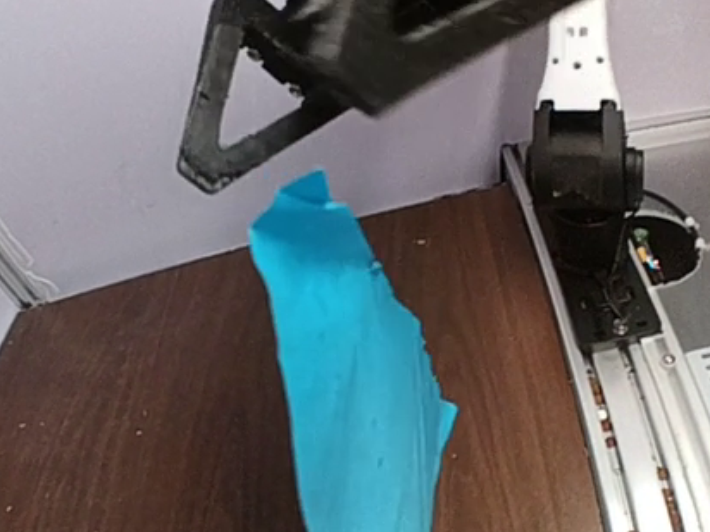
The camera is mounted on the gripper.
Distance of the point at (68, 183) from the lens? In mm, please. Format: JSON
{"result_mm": 698}

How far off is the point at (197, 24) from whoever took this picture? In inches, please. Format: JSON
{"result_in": 22.3}

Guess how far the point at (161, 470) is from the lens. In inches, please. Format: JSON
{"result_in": 18.3}

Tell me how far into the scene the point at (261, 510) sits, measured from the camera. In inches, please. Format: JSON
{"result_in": 16.1}

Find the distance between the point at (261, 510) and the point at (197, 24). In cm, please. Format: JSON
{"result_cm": 48.0}

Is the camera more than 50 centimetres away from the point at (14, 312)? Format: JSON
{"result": true}

